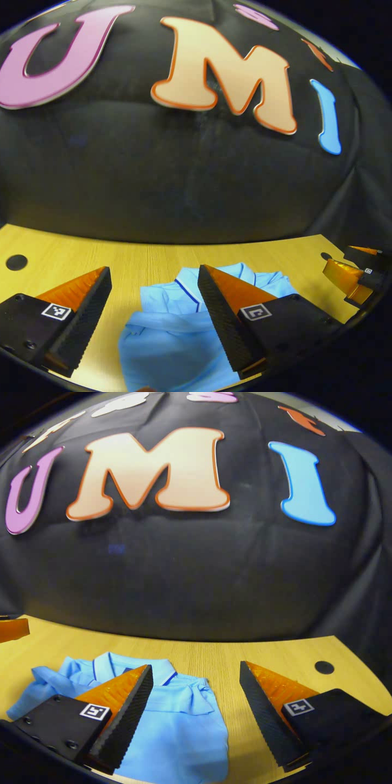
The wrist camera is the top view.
distance from the point at [148, 269] to the pale wooden table near [64, 260] in mm? Use a full sentence.
Taking depth into account, the point at [148, 269] and the pale wooden table near [64, 260] are 171 millimeters apart.
If I'm looking through this camera, how far away is the pale wooden table near [64, 260] in mm? Use a full sentence.
The image puts the pale wooden table near [64, 260] at a depth of 245 millimeters.
Given the point at [103, 192] and the point at [252, 242], return the one closer to the camera. Use a full sentence.
When the point at [103, 192] and the point at [252, 242] are compared by distance to the camera, the closer is the point at [103, 192].
what is distance of the point at [112, 256] to the camera
Measure in mm. Use a full sentence.
The distance between the lens and the point at [112, 256] is 296 millimeters.
How far is the point at [296, 192] from me, looking through this camera in mm? Answer in a sentence.
The distance from the camera to the point at [296, 192] comes out to 412 millimeters.
How far into the scene is the point at [70, 210], counting from the camera in mm? Use a full sentence.
In this image, the depth of the point at [70, 210] is roughly 270 millimeters.
Which of the point at [109, 94] and the point at [148, 269] is the camera farther from? Use a full sentence.
Of the point at [109, 94] and the point at [148, 269], the more remote from the camera is the point at [148, 269].
